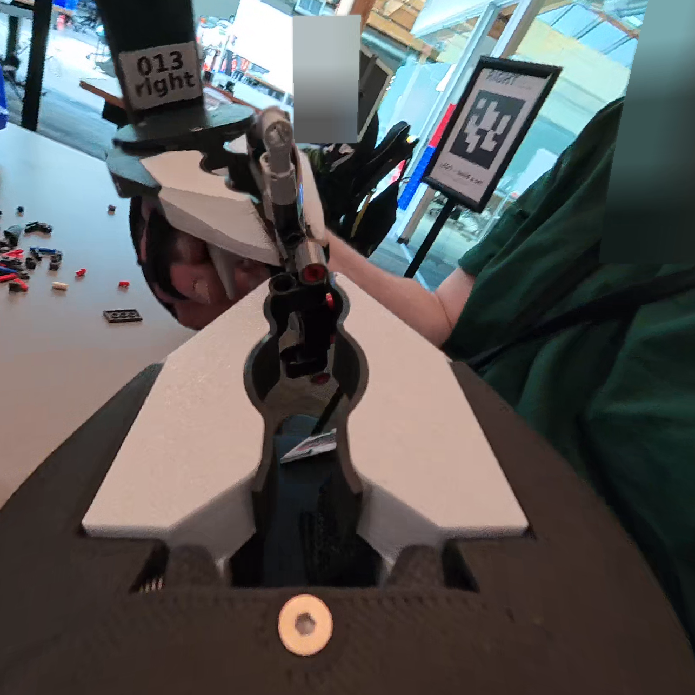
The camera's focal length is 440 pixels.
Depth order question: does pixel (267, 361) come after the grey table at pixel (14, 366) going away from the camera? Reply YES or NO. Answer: NO
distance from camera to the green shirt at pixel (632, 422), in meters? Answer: The green shirt at pixel (632, 422) lies at roughly 0.274 m from the camera.
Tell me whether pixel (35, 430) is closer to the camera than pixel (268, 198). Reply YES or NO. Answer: NO
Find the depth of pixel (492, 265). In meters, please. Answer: Seen from the camera, pixel (492, 265) lies at a depth of 0.411 m.
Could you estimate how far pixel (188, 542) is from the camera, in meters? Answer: The camera is separated from pixel (188, 542) by 0.063 m.
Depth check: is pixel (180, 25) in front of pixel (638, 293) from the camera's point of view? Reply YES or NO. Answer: YES
